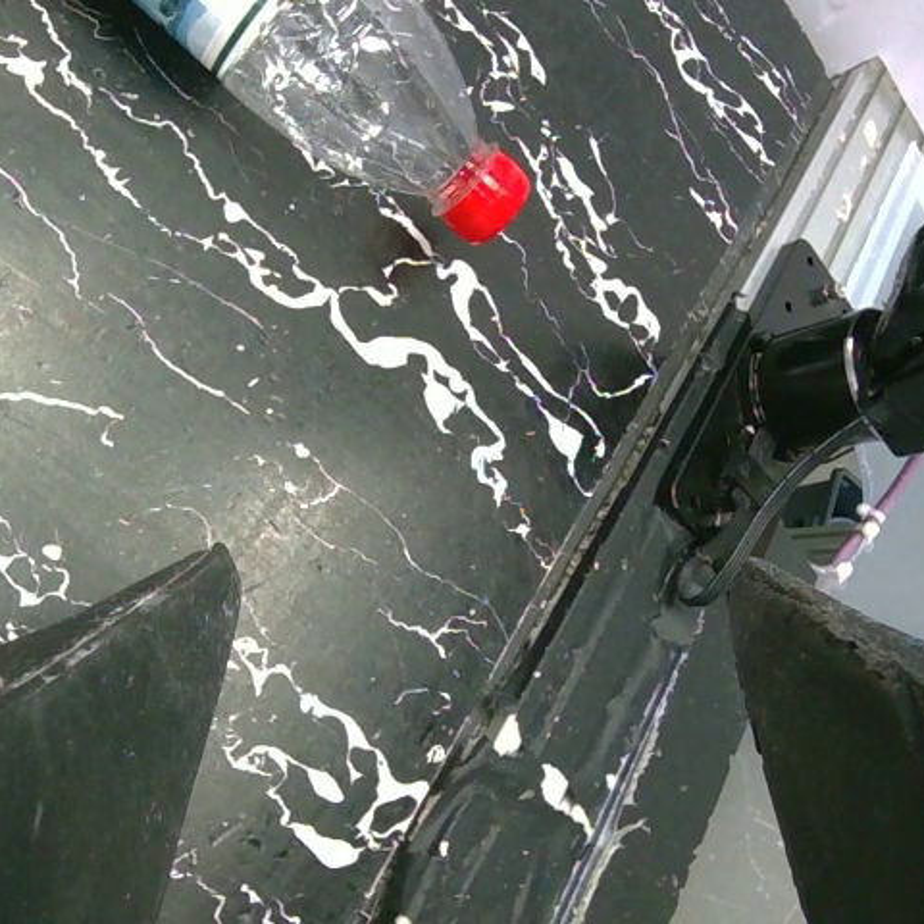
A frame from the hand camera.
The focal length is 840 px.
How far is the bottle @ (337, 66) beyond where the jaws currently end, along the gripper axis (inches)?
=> 6.7
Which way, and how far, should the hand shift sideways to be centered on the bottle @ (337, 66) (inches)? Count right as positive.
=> -1.8
